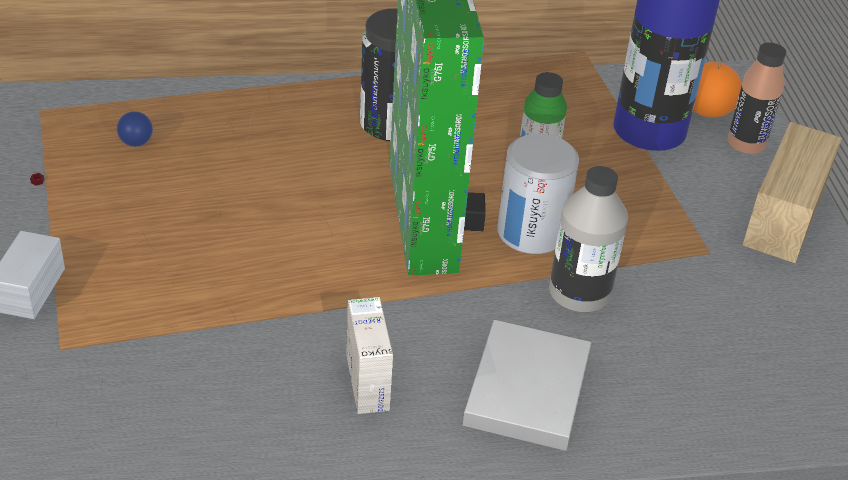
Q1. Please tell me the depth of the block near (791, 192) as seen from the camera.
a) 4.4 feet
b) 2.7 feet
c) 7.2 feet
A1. a

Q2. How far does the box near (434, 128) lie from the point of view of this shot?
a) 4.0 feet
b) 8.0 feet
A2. a

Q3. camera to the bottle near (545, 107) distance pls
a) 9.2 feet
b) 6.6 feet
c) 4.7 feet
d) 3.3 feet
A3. c

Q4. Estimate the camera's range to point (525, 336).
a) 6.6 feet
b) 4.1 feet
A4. b

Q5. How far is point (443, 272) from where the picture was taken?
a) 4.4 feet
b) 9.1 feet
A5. a

